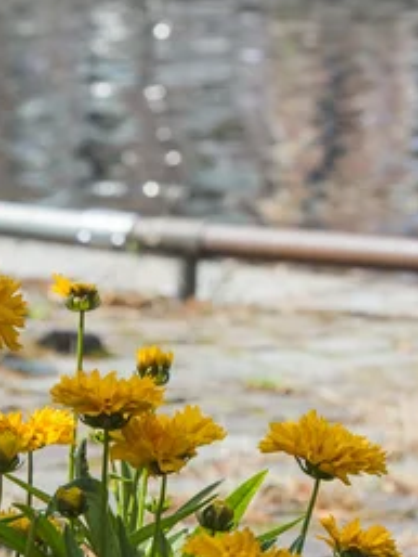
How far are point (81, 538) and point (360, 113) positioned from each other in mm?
16658

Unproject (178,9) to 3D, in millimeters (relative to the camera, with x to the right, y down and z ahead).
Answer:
(-318, -2797, 25718)

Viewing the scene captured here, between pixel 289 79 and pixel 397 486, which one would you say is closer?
pixel 397 486

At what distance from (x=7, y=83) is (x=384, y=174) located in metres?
5.62

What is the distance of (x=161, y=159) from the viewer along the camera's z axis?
17.1 m

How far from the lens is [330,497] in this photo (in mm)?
5121

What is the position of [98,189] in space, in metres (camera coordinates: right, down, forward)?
(-0.70, -0.56, 15.72)

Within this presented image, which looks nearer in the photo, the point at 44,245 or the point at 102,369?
the point at 102,369

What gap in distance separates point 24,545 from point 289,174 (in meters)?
14.0

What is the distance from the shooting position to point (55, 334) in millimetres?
6775

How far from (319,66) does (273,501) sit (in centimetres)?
1683

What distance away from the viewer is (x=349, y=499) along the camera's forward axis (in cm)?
504

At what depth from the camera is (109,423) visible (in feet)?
6.76

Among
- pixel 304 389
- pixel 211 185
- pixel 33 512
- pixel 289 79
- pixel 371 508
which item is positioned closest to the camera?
pixel 33 512

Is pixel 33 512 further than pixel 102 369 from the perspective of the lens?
No

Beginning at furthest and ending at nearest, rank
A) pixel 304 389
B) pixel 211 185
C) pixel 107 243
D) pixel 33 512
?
pixel 211 185
pixel 107 243
pixel 304 389
pixel 33 512

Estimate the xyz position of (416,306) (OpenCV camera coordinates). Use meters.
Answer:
(0.64, 0.09, 7.63)

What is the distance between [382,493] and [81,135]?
1310 cm

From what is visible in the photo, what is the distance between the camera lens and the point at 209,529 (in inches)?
81.2

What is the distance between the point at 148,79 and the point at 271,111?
7.94ft

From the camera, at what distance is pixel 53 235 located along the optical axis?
7.78 m

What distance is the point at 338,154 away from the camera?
1694cm

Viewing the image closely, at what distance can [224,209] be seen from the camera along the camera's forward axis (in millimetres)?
14966
